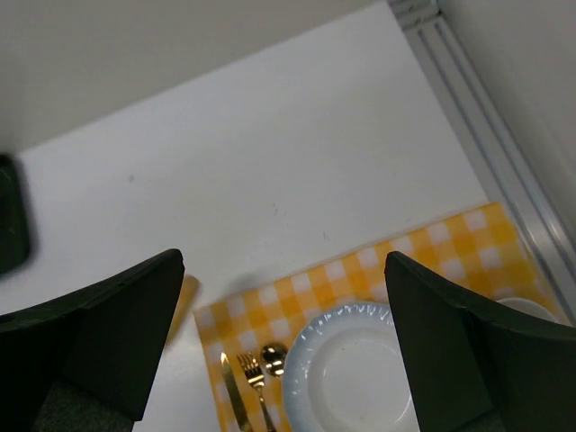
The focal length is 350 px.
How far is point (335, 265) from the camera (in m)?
0.492
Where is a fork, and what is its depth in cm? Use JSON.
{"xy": [253, 371], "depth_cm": 48.8}
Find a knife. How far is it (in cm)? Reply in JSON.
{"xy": [238, 407], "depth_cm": 48.2}
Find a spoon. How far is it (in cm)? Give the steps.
Position in the image: (273, 355)
Endpoints: (269, 373), (276, 342)
Size in pixels = √((276 − 269)² + (373 − 342)²) = 32 px
True size ≈ 4.2 cm
Depth = focal length × true size / size in pixels = 350 × 4.2 / 32 = 45.9 cm
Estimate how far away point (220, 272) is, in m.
0.540
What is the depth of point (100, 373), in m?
0.091
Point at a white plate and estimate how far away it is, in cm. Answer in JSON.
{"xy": [345, 382], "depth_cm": 45.8}
